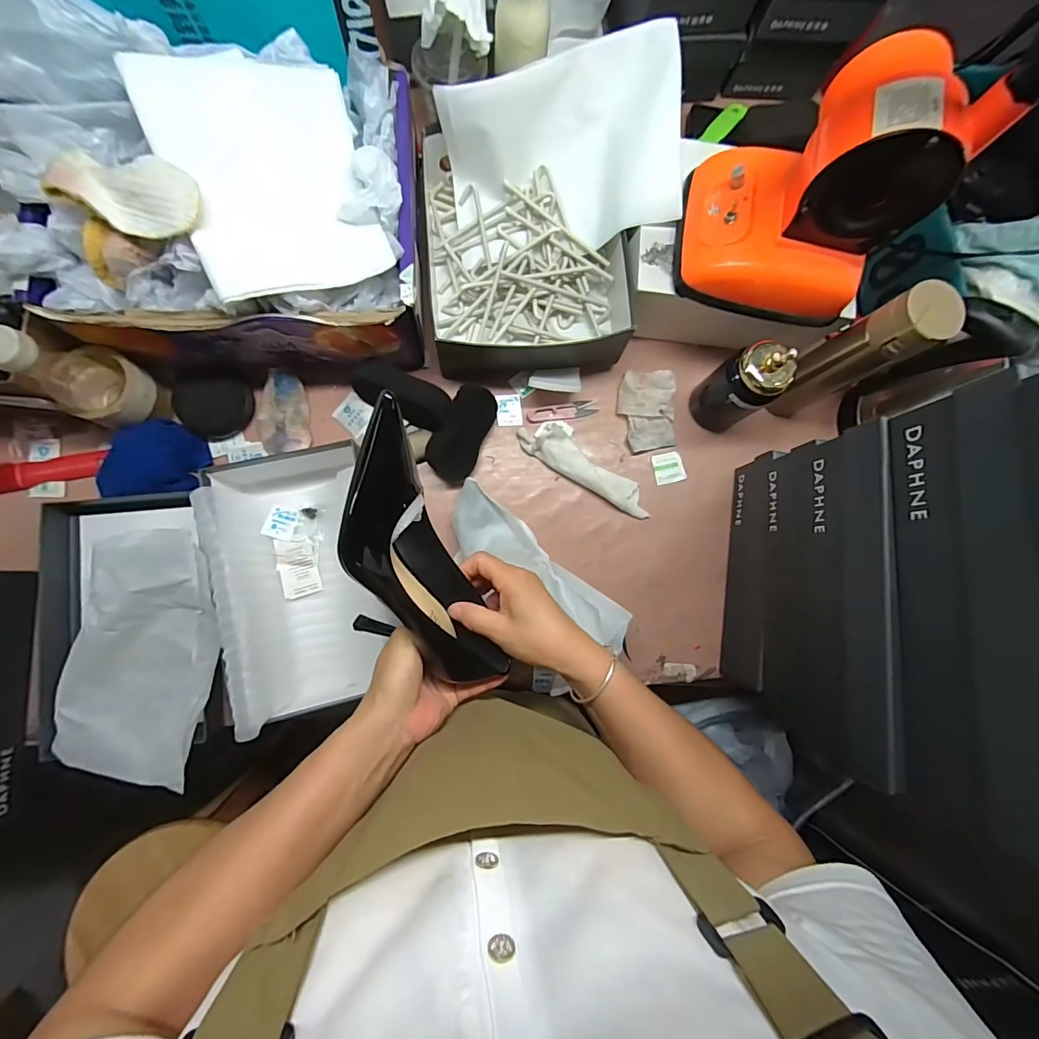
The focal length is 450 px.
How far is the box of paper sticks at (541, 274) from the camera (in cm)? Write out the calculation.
Opposite edges: (441, 137), (443, 376)
True size ≈ 33.4 cm
Size in the image = √((443 - 441)² + (376 - 137)²) = 239 px
Distance from the camera = focal length × true size / size in the image = 450 × 33.4 / 239 = 62.9 cm
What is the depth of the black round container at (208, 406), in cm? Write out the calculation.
Opposite edges: (172, 408), (256, 408)
True size ≈ 11.1 cm
Size in the image = 256 - 172 = 84 px
Distance from the camera = focal length × true size / size in the image = 450 × 11.1 / 84 = 59.5 cm
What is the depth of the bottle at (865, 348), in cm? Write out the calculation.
Opposite edges: (766, 408), (966, 312)
True size ≈ 27.5 cm
Size in the image = √((966 - 766)² + (408 - 312)²) = 222 px
Distance from the camera = focal length × true size / size in the image = 450 × 27.5 / 222 = 55.7 cm
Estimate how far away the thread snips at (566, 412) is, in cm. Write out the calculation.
Opposite edges: (526, 417), (596, 408)
True size ≈ 10.3 cm
Size in the image = √((596 - 526)² + (417 - 408)²) = 71 px
Distance from the camera = focal length × true size / size in the image = 450 × 10.3 / 71 = 65.3 cm
